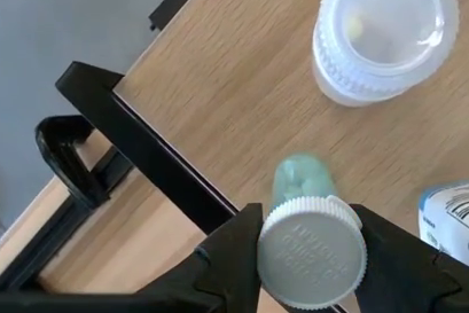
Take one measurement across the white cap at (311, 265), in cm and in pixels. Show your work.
Physical size ≈ 2.6 cm
Opposite edges: (311, 196), (311, 308)
Apparent size = 308 − 196 = 112 px
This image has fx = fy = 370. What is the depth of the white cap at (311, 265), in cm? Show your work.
Depth = focal length × physical size / apparent size = 370 × 2.6 / 112 = 8.6 cm
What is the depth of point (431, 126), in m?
0.144
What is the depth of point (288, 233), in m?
0.084
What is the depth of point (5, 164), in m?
1.234
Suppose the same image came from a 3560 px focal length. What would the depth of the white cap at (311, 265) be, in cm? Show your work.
Depth = focal length × physical size / apparent size = 3560 × 2.6 / 112 = 82.6 cm
